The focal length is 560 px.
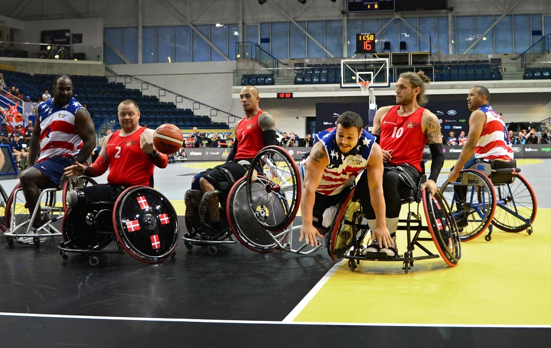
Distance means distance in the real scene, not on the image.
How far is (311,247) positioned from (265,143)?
108 cm

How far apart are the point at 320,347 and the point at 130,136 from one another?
3091mm

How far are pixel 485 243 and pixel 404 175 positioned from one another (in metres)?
1.71

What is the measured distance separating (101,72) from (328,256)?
91.1 ft

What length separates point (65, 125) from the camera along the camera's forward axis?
18.5 feet

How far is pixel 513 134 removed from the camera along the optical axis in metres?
23.7

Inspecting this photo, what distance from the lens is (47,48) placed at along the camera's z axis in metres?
27.9

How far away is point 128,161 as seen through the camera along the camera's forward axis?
501cm

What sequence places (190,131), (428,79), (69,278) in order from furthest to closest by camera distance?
(190,131), (428,79), (69,278)

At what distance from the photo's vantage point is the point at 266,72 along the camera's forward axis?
28.0 meters

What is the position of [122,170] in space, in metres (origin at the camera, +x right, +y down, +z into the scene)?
(-1.37, -0.03, 5.00)

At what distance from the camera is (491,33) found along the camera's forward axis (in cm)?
2852

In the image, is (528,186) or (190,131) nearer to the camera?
(528,186)

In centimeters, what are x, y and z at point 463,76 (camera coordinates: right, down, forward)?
(893, -463, 2666)

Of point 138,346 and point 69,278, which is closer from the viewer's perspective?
point 138,346

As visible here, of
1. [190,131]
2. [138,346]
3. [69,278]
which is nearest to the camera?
[138,346]

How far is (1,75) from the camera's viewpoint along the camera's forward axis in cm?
2348

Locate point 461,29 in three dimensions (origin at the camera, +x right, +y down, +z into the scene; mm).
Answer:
(9551, -7428, 28750)

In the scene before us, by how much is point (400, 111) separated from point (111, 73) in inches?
1114

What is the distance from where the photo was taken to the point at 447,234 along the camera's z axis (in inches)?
172

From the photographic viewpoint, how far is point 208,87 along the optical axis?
3042cm

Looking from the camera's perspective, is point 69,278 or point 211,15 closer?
point 69,278

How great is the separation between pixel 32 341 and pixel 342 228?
244 centimetres
